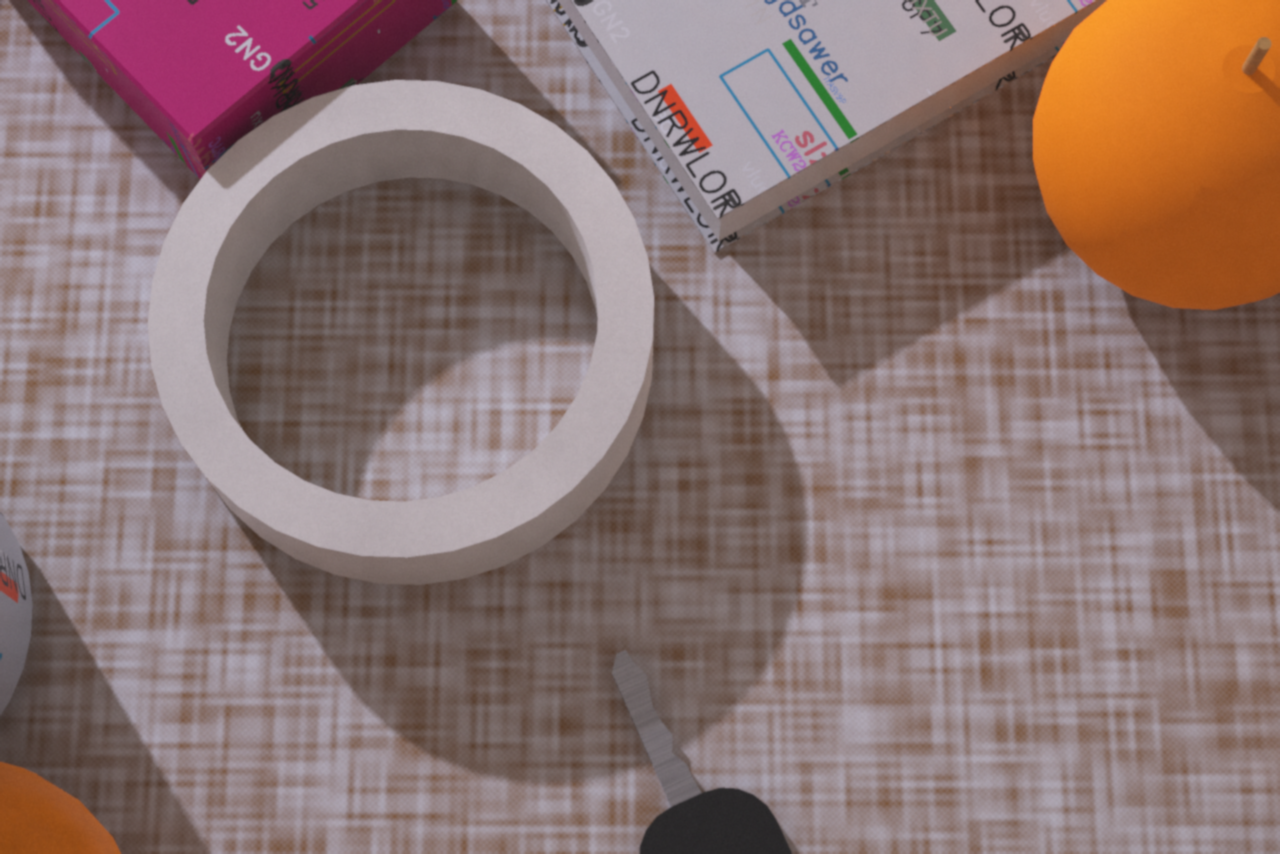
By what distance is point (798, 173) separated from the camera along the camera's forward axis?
1.418ft

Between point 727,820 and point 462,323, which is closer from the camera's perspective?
point 727,820

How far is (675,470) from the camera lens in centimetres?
42.9

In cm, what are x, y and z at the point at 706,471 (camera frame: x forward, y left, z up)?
(42.9, -1.3, -0.9)

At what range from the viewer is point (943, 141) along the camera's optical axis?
449mm

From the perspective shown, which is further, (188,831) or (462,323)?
(462,323)

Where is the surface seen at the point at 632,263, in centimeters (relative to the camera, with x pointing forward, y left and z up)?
(41.6, 0.1, 3.2)

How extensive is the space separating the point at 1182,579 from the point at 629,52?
0.152 meters

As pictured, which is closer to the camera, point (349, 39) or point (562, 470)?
point (562, 470)

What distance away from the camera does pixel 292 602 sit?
42.1 centimetres

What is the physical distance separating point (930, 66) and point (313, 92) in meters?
0.126

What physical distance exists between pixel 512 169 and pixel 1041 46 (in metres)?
0.115

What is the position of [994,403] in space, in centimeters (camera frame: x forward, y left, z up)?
(43.3, -7.2, 0.5)

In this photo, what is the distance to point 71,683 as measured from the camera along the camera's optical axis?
41.6 centimetres

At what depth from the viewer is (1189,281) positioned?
401mm

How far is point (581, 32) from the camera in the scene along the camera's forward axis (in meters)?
0.453

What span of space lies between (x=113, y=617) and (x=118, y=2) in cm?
12.2

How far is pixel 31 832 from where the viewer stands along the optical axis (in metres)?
0.356

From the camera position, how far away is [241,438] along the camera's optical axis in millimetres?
405

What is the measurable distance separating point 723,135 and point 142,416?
13.0cm

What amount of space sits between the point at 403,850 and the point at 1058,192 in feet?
0.579
